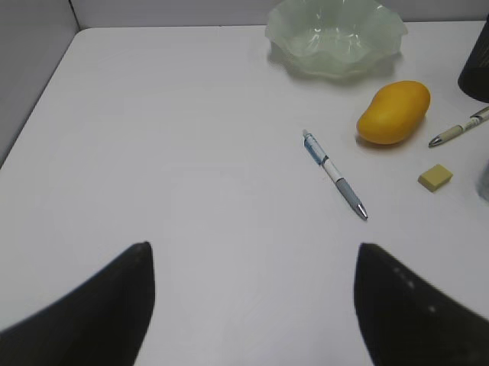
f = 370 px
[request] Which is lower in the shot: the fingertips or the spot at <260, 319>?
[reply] the spot at <260, 319>
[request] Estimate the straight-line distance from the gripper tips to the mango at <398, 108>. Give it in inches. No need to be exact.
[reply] ~16 in
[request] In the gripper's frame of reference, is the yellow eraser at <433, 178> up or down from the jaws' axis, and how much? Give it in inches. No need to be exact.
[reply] down: 4 in
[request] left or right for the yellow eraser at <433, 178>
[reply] right
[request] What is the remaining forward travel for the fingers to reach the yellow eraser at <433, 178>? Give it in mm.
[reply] ~305 mm
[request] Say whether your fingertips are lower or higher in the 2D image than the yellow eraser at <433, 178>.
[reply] lower
